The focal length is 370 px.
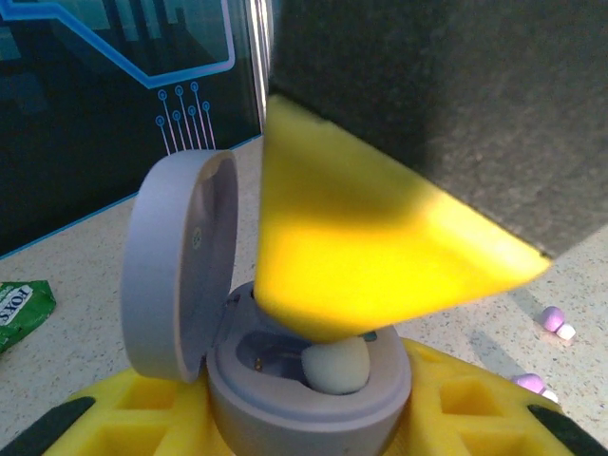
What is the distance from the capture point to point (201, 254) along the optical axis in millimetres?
76

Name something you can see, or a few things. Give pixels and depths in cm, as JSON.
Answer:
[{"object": "charging case", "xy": [180, 266], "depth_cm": 4.9}]

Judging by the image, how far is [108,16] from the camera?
522mm

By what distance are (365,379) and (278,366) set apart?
0.016m

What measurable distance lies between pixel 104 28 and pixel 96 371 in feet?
1.562

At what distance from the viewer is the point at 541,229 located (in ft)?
0.120

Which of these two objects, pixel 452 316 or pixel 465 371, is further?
pixel 452 316

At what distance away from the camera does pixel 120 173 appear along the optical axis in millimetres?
588

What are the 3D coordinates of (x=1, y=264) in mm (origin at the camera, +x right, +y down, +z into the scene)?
(-353, 43, 427)

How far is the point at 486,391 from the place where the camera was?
65 millimetres

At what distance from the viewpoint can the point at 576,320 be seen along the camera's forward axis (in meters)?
0.297

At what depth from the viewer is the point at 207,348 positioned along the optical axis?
0.068m

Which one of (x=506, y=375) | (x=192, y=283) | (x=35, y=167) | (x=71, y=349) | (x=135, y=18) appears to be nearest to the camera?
(x=192, y=283)

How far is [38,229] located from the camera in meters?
0.503

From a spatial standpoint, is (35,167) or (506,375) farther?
(35,167)

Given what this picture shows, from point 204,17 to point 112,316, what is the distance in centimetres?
56.1

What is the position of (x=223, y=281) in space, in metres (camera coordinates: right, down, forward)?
(-0.019, 0.013, 0.089)

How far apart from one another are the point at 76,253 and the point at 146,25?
0.373 meters
